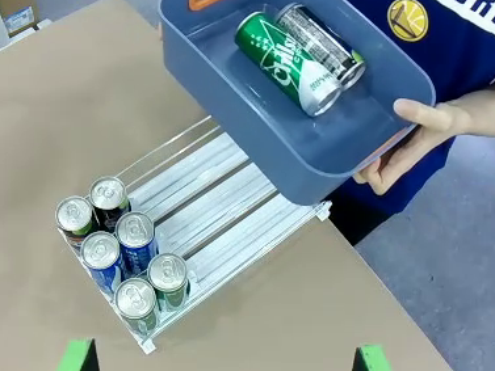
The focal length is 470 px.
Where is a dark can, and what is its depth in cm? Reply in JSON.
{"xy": [108, 194], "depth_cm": 64.2}
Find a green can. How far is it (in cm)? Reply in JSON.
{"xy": [268, 46], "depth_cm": 50.0}
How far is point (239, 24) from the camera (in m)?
0.514
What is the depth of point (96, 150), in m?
0.811
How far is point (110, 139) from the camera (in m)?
0.820
